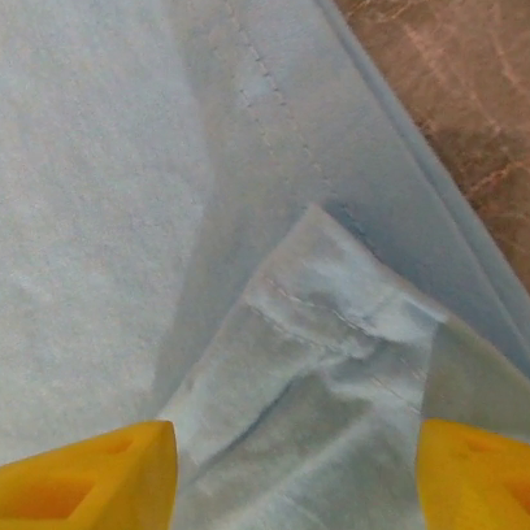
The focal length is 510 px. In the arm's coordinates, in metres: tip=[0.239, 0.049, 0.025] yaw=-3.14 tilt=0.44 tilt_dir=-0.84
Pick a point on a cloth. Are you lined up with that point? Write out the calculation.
Cloth: at (109, 122)
Where the gripper would land: (312, 418)
Gap right in the picture ≈ -0.048 m
Gap up in the picture ≈ 0.061 m
Picture right, in the arm's axes = (cos(yaw), sin(yaw)) = (cos(-3.14), sin(-3.14)) = (-1.000, -0.002)
Picture up, in the arm's axes = (-sin(yaw), cos(yaw)) = (0.002, -1.000)
Move = gap right × picture right + gap up × picture up = -0.048 × (-1.000, -0.002) + 0.061 × (0.002, -1.000) = (0.048, -0.061) m
Goal = tip + move = (0.239, 0.049) + (0.048, -0.061) = (0.287, -0.012) m
Distance to move = √(0.048² + (-0.061)²) = 0.078 m
Lined up (within 0.02 m)? 0.078 ≥ 0.02, so no
